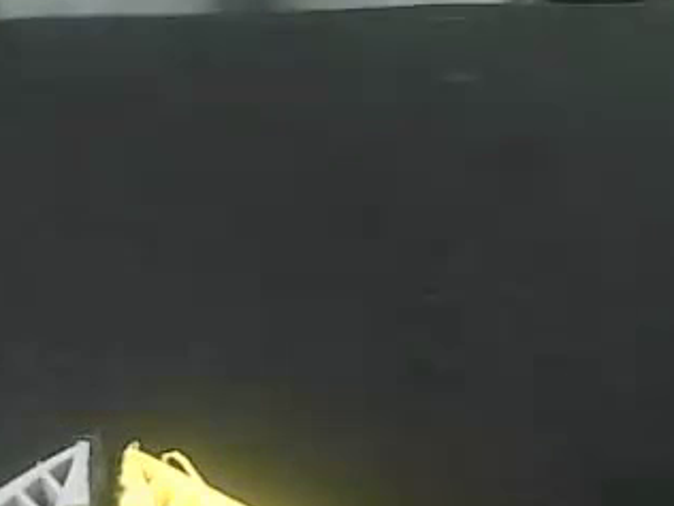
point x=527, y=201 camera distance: 12.6 inches.
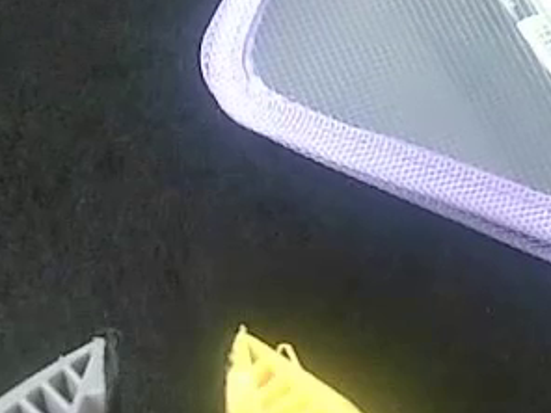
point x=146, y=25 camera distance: 9.5 inches.
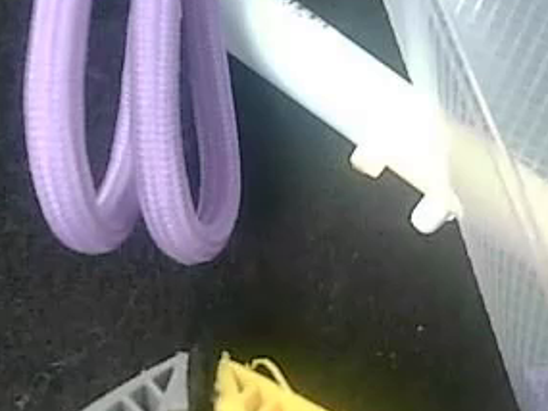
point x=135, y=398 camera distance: 4.6 inches.
